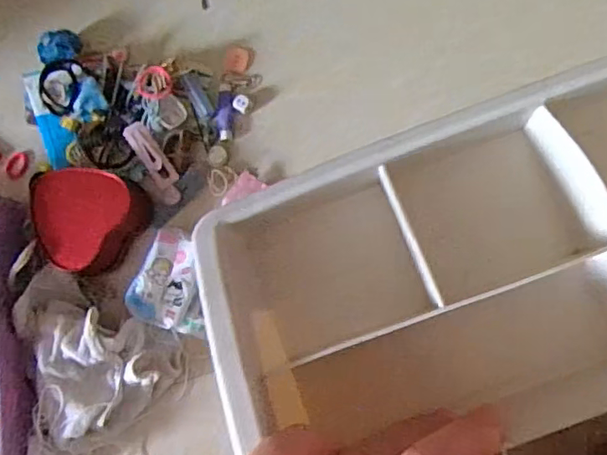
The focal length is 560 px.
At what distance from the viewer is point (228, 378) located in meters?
0.201

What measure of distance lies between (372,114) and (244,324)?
1.171ft

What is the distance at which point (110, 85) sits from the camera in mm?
535

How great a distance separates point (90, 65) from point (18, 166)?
120 millimetres

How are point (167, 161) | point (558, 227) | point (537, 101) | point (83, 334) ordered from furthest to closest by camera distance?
point (167, 161), point (83, 334), point (558, 227), point (537, 101)

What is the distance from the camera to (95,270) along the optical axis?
1.620 ft

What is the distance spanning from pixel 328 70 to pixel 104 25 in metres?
0.225

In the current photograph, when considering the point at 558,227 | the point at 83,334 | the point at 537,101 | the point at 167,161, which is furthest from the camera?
the point at 167,161

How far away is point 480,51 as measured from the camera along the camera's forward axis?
0.524 m

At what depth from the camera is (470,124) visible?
0.234 metres

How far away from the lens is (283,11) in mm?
556

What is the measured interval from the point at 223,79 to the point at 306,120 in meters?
0.088

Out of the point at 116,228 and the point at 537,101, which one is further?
the point at 116,228

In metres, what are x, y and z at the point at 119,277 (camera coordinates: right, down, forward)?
(-0.160, 0.044, 0.506)

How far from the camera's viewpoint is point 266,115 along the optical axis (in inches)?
21.11

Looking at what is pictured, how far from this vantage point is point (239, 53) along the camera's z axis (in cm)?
54.5

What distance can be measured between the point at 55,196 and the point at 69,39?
0.164 meters

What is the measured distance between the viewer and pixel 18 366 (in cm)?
49.0

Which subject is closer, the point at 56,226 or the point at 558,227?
the point at 558,227

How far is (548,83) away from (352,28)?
1.167ft

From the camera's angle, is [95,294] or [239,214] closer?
[239,214]

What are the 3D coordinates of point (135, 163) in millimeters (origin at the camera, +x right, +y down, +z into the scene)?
(-153, -59, 532)

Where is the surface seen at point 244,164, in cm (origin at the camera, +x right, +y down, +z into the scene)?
(-5.3, -5.8, 52.6)
